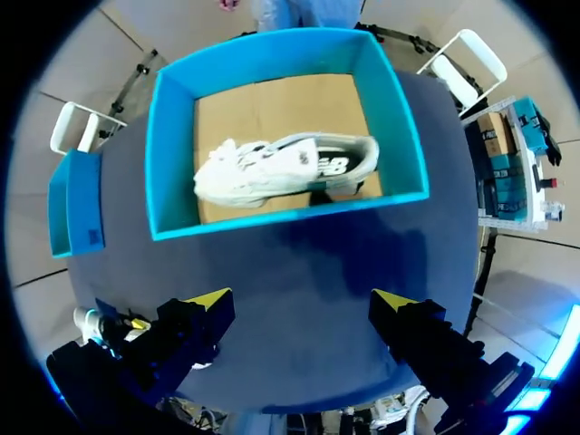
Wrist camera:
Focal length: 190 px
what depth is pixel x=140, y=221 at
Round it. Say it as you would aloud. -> Thirty-four centimetres.
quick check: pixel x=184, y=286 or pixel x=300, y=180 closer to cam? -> Pixel x=300, y=180.
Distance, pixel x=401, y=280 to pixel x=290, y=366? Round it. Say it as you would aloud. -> Thirty-three centimetres.
